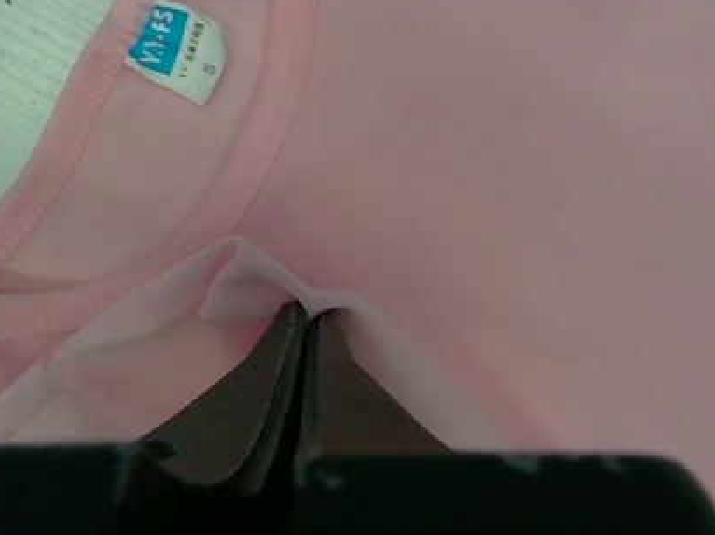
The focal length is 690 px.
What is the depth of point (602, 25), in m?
0.24
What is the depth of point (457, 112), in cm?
23.2
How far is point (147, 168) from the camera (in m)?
0.22
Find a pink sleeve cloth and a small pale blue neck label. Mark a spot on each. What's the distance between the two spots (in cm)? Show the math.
Pink sleeve cloth: pixel (553, 112), depth ≈ 23.9 cm
Small pale blue neck label: pixel (175, 51), depth ≈ 21.2 cm
Offset in the image plane ≈ 12.6 cm
Depth offset = 23.9 - 21.2 = 2.7 cm
Distance = √(offset in the image plane² + depth offset²) = √(12.6² + 2.7²) = 12.9 cm
